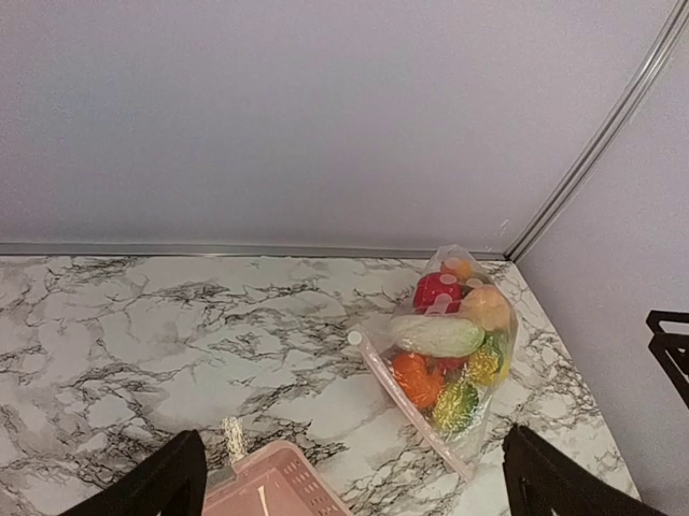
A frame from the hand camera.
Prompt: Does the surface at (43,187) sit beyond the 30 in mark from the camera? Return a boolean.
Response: False

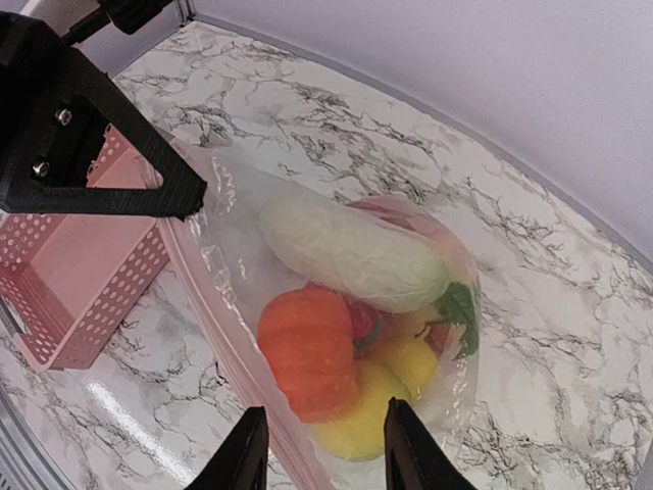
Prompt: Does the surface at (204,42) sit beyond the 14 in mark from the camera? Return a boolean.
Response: True

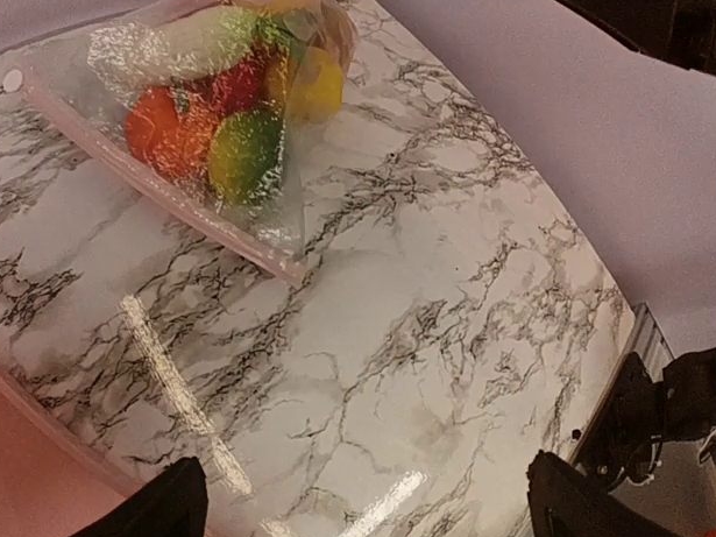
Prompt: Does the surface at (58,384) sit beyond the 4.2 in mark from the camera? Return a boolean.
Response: True

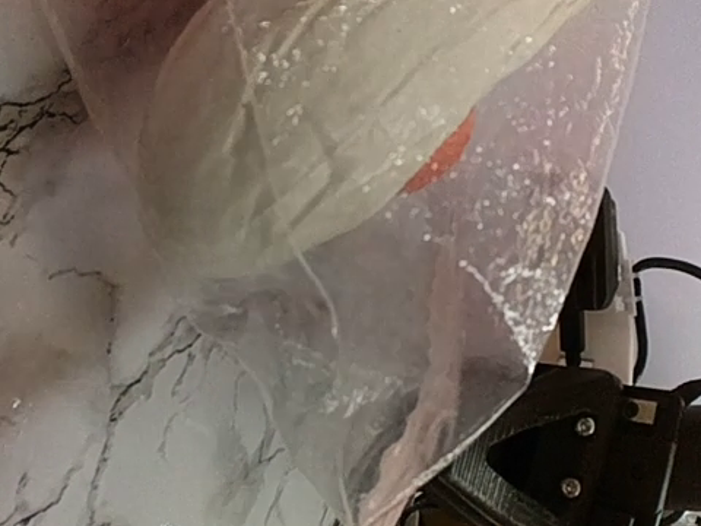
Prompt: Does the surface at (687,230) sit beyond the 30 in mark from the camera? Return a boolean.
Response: False

